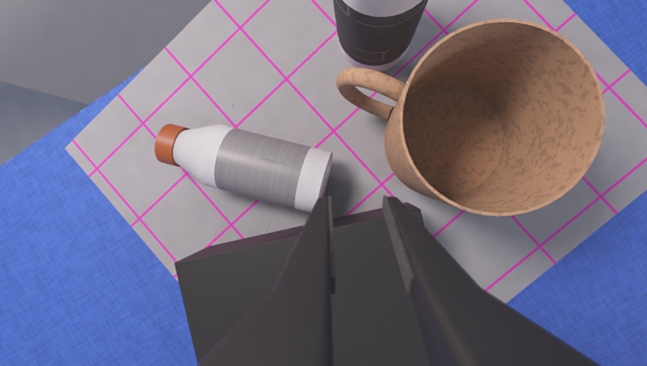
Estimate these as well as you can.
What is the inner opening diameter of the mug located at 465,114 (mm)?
86mm.

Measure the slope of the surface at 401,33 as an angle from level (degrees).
90 deg.

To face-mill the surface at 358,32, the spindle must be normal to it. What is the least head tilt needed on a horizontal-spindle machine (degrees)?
0 deg.

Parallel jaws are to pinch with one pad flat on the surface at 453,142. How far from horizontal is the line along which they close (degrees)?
90 deg.

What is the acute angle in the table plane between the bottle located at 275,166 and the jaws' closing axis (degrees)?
15 deg.

